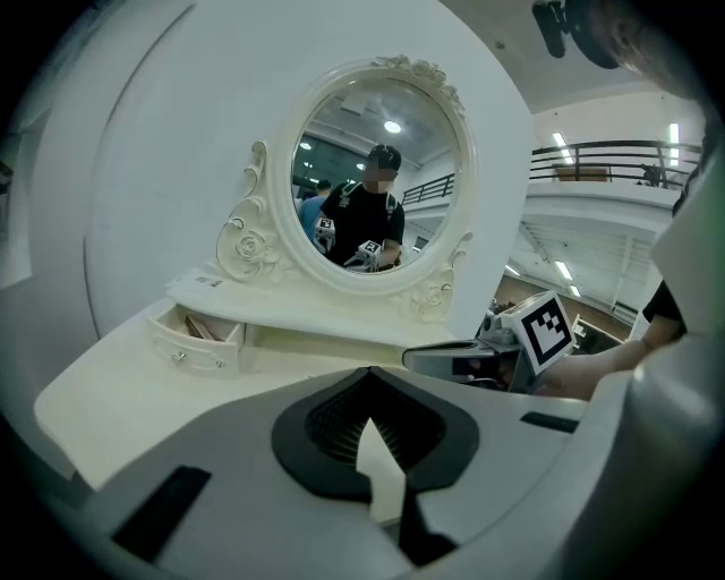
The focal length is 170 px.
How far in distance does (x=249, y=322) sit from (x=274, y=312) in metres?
0.056

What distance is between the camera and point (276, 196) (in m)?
0.314

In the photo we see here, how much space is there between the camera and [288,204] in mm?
328

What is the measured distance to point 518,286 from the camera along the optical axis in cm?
388.3

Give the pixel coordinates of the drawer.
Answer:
(198, 339)

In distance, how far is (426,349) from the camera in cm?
19.8

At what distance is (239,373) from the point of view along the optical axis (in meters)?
0.241

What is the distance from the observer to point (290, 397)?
7.0cm

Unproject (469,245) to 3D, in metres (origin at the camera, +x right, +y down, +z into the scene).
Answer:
(0.336, -0.133, 0.484)

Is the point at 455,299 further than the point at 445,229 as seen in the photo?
Yes

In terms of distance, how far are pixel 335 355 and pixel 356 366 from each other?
0.185 ft

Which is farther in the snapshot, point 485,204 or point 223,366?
point 485,204

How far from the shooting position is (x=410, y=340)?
401mm

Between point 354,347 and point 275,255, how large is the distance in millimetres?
306

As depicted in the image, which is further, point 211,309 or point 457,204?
point 457,204

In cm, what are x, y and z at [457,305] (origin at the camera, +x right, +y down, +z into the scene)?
(32.2, 6.2, 54.5)

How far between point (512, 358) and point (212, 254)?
0.558m

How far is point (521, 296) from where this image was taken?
3833 mm
